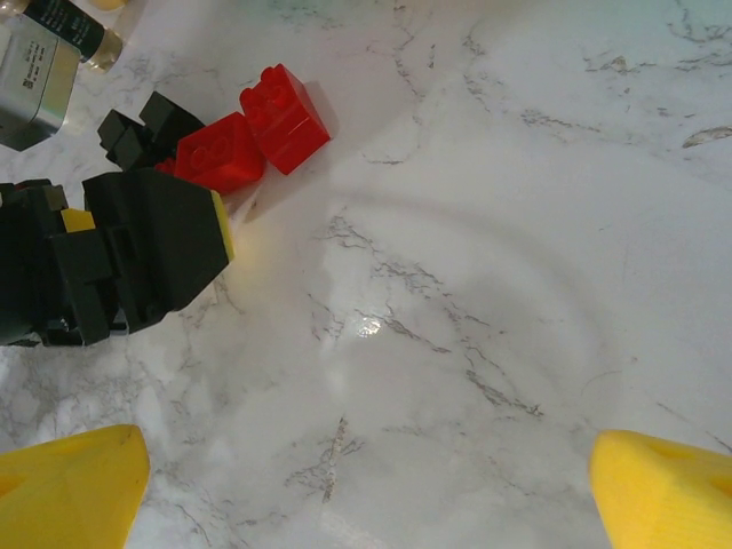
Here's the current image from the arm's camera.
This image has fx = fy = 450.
Query: how far away is the small bottle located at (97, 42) from the gripper's fingertips in x, y and z? use mm and camera axes x right, y down, z forward, measuring from the fingertips.
Result: (-221, -230, 274)
